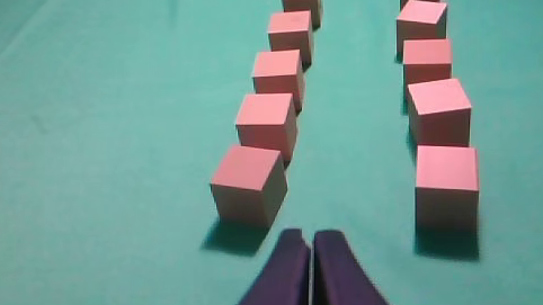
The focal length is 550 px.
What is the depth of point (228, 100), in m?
0.381
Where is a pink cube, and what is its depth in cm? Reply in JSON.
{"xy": [249, 188], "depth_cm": 27.7}
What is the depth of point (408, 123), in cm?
33.9
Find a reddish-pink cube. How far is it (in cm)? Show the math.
Position in the image: (277, 70)
Edge pixels: (254, 83), (303, 80)
Apparent size = sqrt((303 - 254)^2 + (83 - 80)^2) = 49 px
Real size: about 3.3 cm
Depth = focal length * real size / apparent size = 550 * 3.3 / 49 = 37.0 cm
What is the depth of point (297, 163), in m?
0.323
